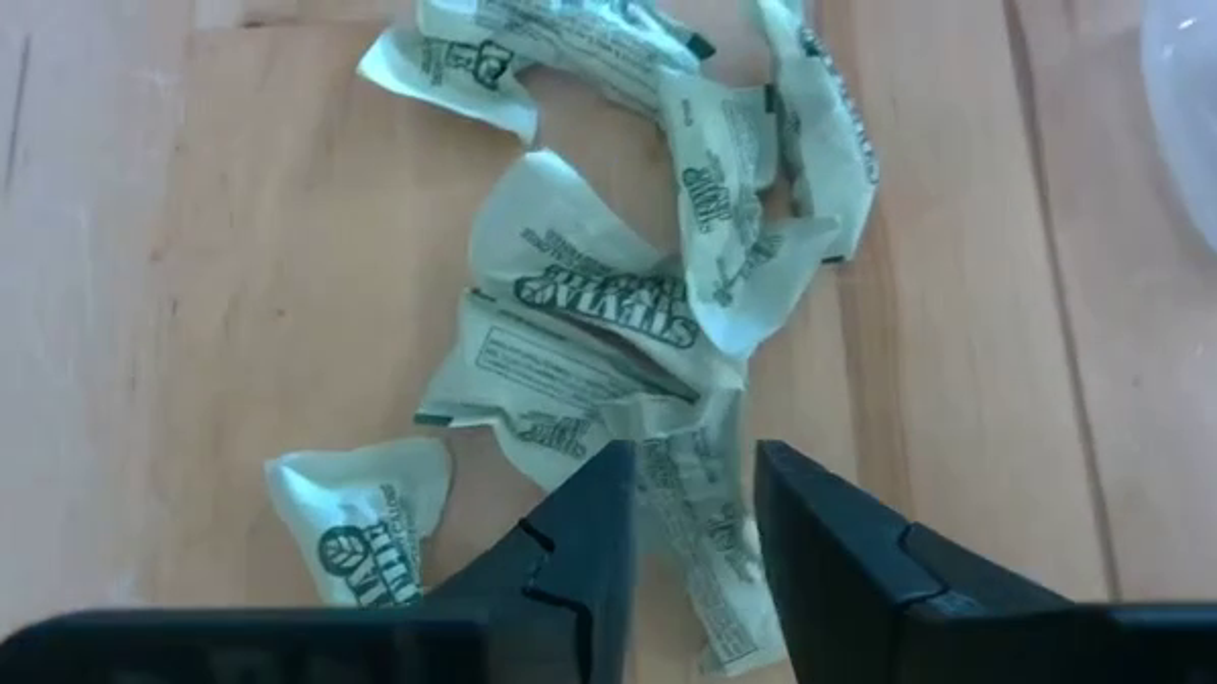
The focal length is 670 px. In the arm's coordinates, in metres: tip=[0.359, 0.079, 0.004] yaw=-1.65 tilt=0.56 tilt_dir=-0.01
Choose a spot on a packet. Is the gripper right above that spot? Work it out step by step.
Packet: pixel (359, 499)
Going straight down, the gripper lands at: (709, 476)
Error right in the picture ≈ -0.060 m
Error up in the picture ≈ -0.005 m
Picture right, in the arm's axes = (cos(yaw), sin(yaw)) = (cos(-1.65), sin(-1.65)) = (-0.079, -0.997)
Picture up, in the arm's axes = (-sin(yaw), cos(yaw)) = (0.997, -0.079)
Move = error right × picture right + error up × picture up = -0.060 × (-0.079, -0.997) + (-0.005) × (0.997, -0.079) = (0.000, 0.060) m
Goal = tip + move = (0.359, 0.079) + (0.000, 0.060) = (0.359, 0.139) m
Distance to move = √(0.000² + 0.060²) = 0.060 m
Lined up (within 0.02 m)? 0.060 ≥ 0.02, so no
